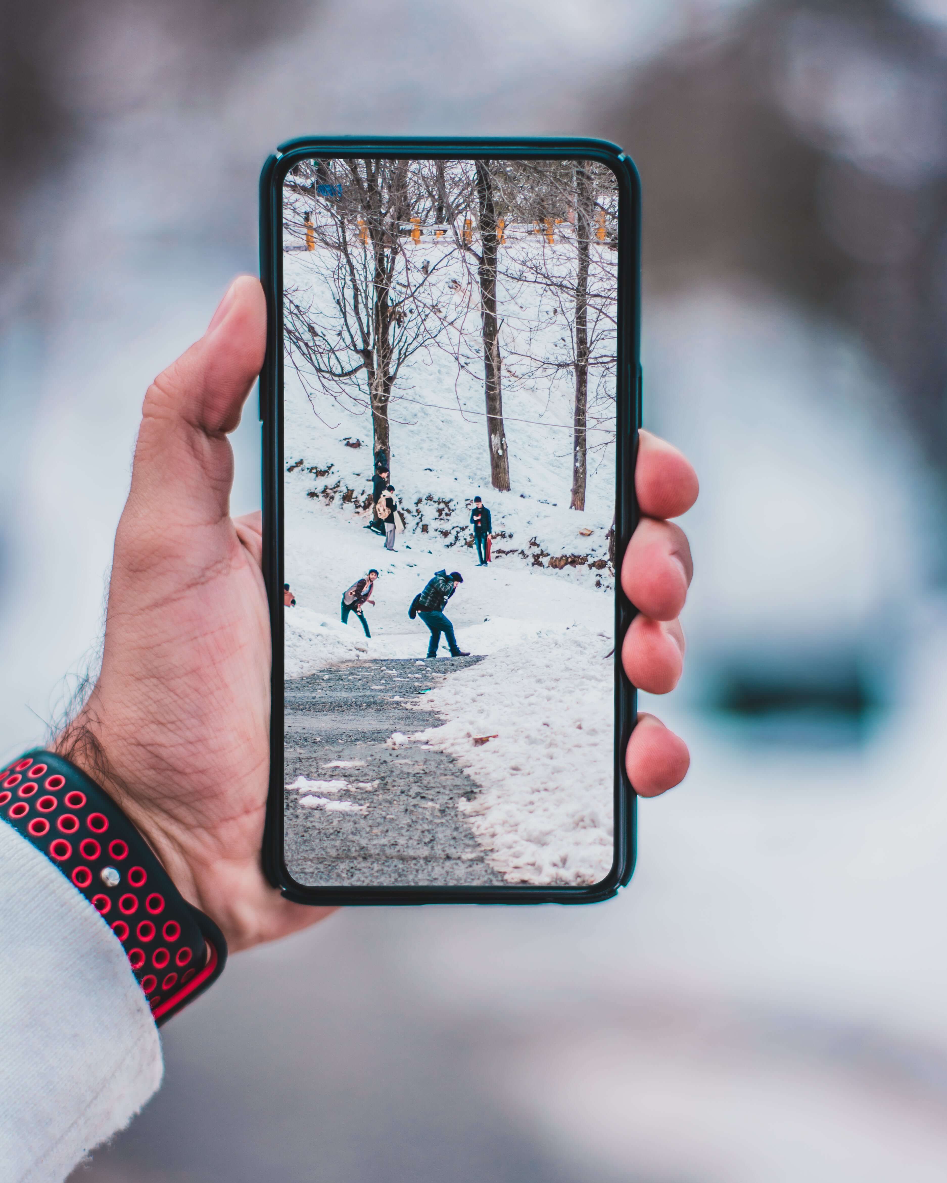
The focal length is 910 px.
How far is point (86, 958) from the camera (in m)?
0.172
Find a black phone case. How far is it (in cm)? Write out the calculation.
Pixel: (626, 491)
Endpoints: (449, 142), (467, 899)
Size in the image = sqrt((467 - 449)^2 + (899 - 142)^2) = 757 px
Physical size ≈ 16.1 cm
Depth = focal length * physical size / size in the image = 910 * 16.1 / 757 = 19.4 cm
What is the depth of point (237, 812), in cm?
21.1
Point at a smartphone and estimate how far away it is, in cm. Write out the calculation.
Pixel: (450, 516)
Endpoints: (450, 143), (450, 900)
Size in the image = 900 - 143 = 757 px
Physical size ≈ 16.4 cm
Depth = focal length * physical size / size in the image = 910 * 16.4 / 757 = 19.7 cm
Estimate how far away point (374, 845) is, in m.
0.197
